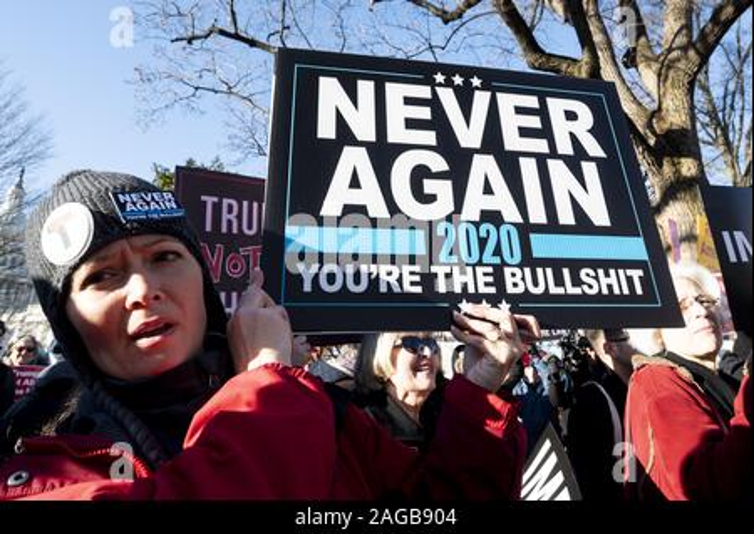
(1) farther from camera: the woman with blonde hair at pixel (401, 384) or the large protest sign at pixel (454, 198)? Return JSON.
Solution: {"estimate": "woman with blonde hair"}
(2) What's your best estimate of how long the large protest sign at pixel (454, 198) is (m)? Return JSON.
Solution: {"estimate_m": 0.72}
